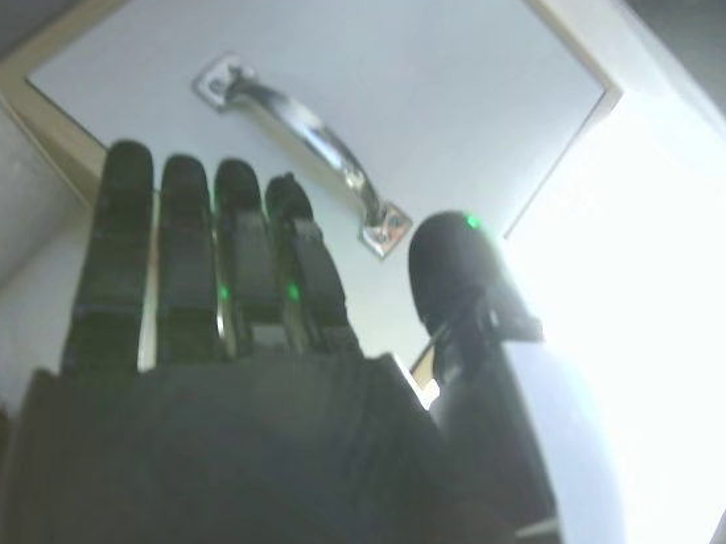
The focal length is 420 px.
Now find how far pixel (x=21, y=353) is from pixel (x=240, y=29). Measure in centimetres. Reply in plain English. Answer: approx 32.6 cm
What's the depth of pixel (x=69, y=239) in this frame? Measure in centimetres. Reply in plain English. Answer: It's about 37.2 cm away.
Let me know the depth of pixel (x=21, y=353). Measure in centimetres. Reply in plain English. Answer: That's 34.4 cm.
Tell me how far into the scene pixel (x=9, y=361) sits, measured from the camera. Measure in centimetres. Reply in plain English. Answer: It's about 33.9 cm away.
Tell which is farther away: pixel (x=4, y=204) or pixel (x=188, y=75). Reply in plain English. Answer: Pixel (x=4, y=204) sits farther back.
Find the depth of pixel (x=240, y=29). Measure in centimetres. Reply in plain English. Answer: About 24.4 cm from the camera.
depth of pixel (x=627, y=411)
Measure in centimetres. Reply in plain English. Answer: Roughly 49.5 cm.
